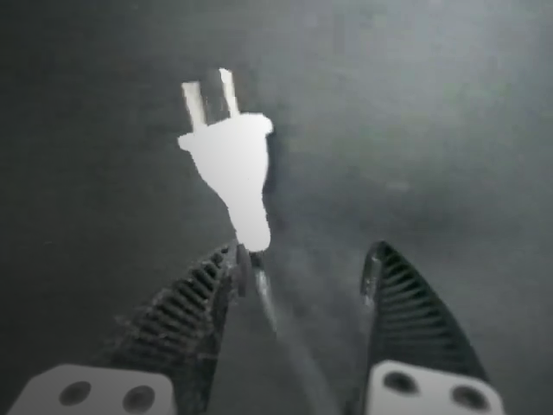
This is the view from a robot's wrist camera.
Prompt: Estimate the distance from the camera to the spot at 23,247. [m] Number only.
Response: 0.147

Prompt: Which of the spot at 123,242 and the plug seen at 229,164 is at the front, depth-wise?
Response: plug seen at 229,164

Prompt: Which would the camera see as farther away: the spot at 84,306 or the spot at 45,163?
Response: spot at 84,306

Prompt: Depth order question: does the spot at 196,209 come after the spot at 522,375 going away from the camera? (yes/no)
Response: No.

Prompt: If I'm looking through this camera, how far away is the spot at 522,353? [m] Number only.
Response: 0.162

